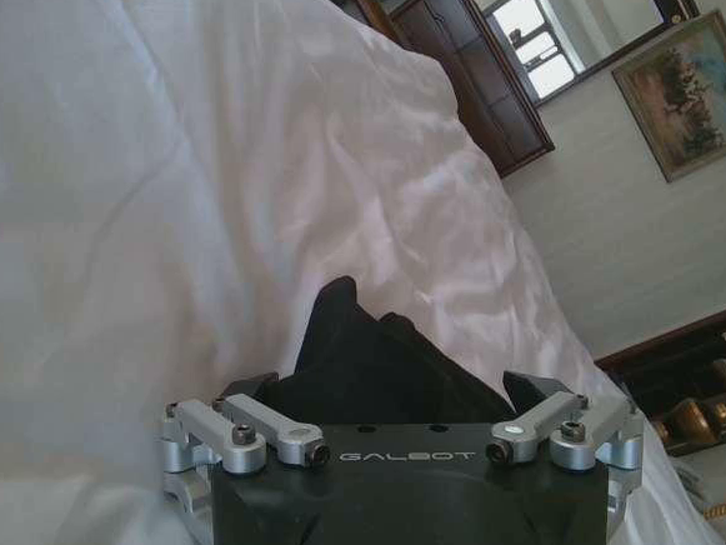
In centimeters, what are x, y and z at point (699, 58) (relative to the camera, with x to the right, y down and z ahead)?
(194.9, -124.4, 281.5)

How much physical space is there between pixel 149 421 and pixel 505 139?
2.89m

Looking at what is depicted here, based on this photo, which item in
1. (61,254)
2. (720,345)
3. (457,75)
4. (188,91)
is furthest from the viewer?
(720,345)

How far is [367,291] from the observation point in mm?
302

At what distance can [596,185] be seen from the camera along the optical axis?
317.2 centimetres

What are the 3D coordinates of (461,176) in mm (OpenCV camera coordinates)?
(165, -160, 823)

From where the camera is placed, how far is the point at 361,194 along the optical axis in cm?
36.7

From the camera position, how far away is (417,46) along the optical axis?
9.003 ft

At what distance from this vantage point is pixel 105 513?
0.418ft

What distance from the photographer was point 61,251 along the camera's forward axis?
142 millimetres

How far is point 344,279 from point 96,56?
0.15 meters

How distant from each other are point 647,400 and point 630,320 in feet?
1.77

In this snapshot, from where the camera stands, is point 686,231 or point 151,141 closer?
point 151,141

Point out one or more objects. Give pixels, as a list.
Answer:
- sleeve (369, 358)

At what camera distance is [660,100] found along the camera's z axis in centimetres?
293.0

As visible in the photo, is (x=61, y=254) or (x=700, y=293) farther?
(x=700, y=293)

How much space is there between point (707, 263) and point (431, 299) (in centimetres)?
351.1

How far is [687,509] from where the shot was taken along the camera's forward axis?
102.0 centimetres
